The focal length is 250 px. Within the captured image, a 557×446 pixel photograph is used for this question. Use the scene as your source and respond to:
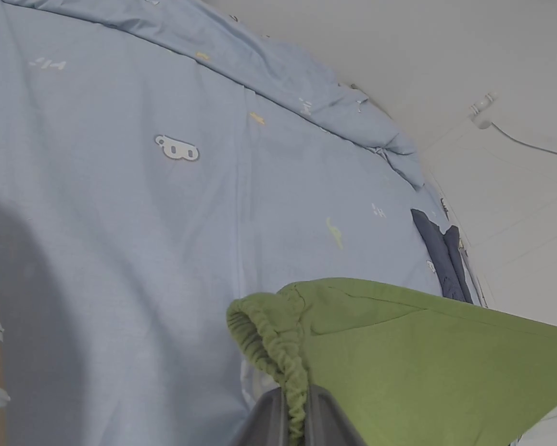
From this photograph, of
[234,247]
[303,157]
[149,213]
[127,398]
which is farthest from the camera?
[303,157]

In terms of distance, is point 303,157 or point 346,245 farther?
point 303,157

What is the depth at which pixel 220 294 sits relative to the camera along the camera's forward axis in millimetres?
197

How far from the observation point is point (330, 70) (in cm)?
76.7

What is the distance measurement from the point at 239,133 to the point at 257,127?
5.4 cm

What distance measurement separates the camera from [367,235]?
1.346ft

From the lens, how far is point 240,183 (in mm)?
292

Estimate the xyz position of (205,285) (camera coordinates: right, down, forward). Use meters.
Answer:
(-0.060, 0.049, 0.194)

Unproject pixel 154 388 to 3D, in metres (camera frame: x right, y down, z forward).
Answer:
(-0.083, 0.102, 0.128)

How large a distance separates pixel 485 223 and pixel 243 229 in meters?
1.090

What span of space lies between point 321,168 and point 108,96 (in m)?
0.340

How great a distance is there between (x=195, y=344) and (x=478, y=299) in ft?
3.324

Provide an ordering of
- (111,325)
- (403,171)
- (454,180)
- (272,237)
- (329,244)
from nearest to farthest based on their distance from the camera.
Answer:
(111,325) → (272,237) → (329,244) → (403,171) → (454,180)

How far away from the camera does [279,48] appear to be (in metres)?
0.595

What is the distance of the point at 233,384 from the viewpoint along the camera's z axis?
15.8 cm

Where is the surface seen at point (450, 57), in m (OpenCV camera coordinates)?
(1.052, -1.103, 1.248)

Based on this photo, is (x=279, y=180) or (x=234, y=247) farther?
(x=279, y=180)

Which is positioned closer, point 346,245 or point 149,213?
point 149,213

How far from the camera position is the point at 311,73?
2.032ft

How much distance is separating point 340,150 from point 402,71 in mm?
1343

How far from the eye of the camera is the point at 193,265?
0.198 metres

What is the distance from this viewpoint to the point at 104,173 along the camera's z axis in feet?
0.645

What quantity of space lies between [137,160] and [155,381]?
0.195 m
